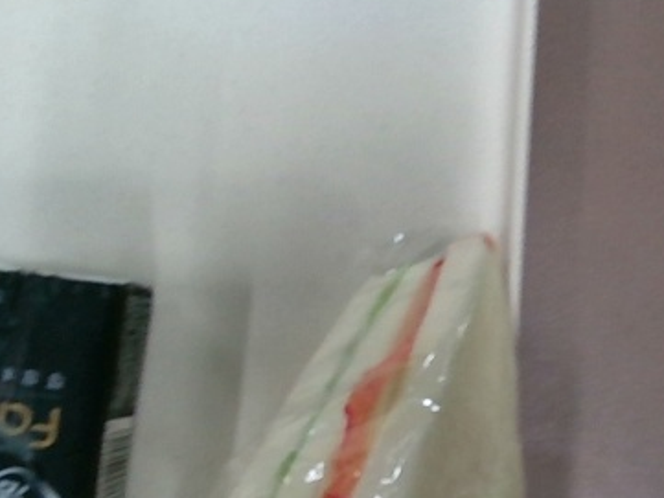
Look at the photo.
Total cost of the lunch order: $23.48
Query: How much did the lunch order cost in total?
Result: The lunch order cost $23.48 in total.
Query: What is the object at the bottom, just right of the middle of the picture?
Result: It is a sandwich in clear plastic wrapping.
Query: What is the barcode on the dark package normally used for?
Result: It is normally scanned to identify the product, such as at a checkout.
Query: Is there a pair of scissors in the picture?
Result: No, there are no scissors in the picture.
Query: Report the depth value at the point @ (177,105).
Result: about 23.5 centimeters
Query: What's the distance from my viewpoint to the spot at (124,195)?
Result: about 23.2 centimeters
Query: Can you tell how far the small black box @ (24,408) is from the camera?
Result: about 19.6 centimeters
